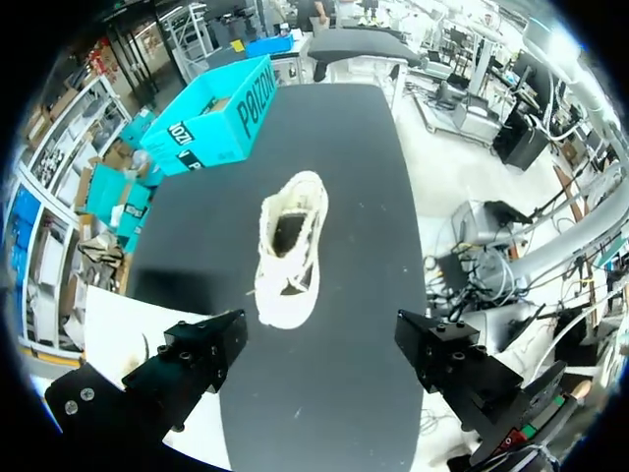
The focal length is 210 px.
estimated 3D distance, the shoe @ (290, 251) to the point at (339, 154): 286mm
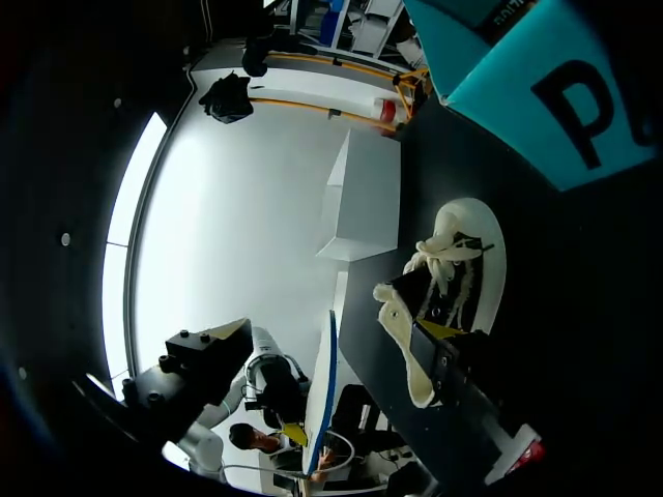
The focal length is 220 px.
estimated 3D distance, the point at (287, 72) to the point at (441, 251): 2233mm
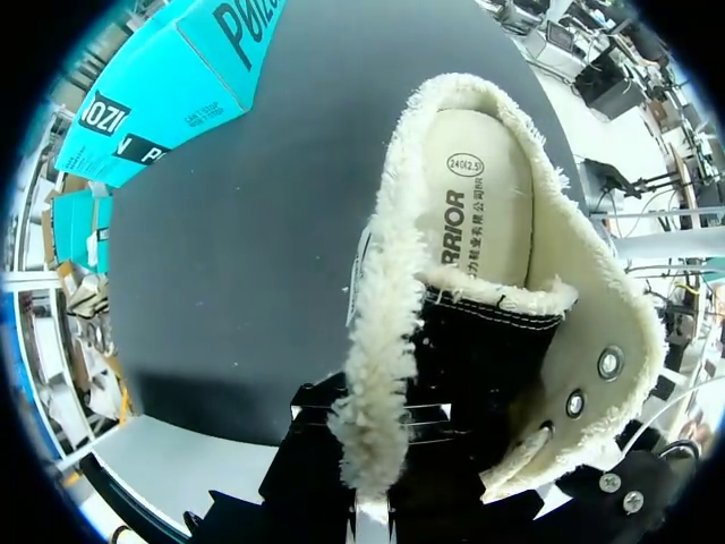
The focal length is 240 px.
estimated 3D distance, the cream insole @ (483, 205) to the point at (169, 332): 312mm
